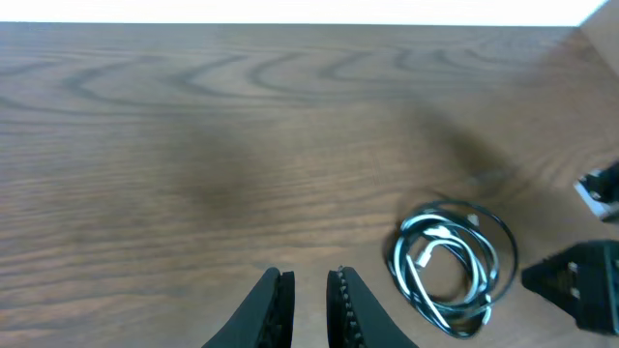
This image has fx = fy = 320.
Q1. Let me know the depth of the spot at (257, 104).
[A] 40 centimeters
[B] 27 centimeters
A1. A

Q2. Does the spot at (92, 114) appear closer to the camera than the spot at (261, 50) in this picture?
[A] No
[B] Yes
A2. B

Q3. The spot at (459, 33) — depth?
[A] 274 centimeters
[B] 27 centimeters
[C] 59 centimeters
[D] 127 centimeters
A3. C

Q4. The spot at (255, 131) vs the spot at (313, 72): is the first one nearer the camera?
[A] No
[B] Yes
A4. B

Q5. For this image, determine the depth of the spot at (27, 30).
[A] 36 centimeters
[B] 78 centimeters
A5. A

Q6. What's the length of the vector from the spot at (261, 50) to the spot at (313, 72)?
[A] 5 centimeters
[B] 8 centimeters
A6. B

Q7. Length of the straight line joining the spot at (92, 114) and the spot at (255, 131)?
[A] 5 centimeters
[B] 10 centimeters
[C] 17 centimeters
A7. C

